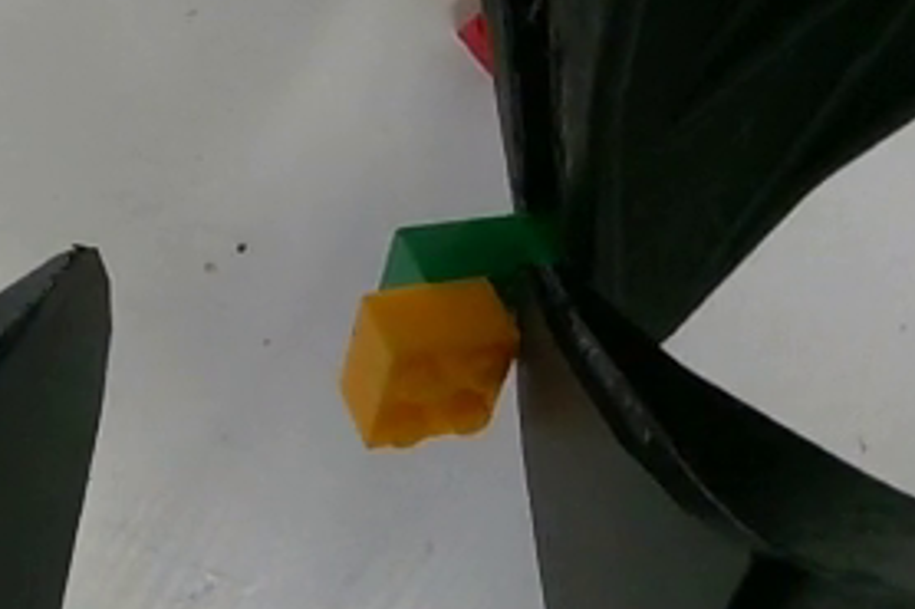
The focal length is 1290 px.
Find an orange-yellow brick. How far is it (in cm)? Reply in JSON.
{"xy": [432, 353], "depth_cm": 14.2}
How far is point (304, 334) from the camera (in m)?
0.321
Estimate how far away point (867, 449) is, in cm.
34.1
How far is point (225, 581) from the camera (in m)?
0.307
